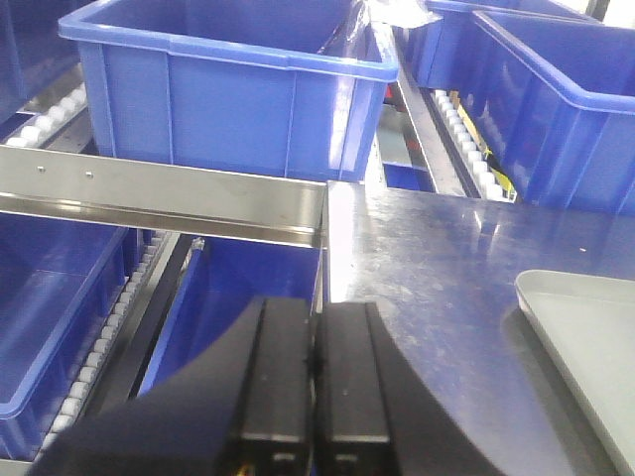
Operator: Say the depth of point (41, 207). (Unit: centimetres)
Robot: ~62.1 centimetres
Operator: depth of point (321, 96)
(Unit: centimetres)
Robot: ~53.1 centimetres
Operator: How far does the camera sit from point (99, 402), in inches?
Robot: ~37.5 inches
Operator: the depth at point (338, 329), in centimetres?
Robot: ~10.6 centimetres
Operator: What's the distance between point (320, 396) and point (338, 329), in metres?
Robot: ~0.022 metres
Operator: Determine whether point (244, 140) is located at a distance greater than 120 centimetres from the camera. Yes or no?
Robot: no
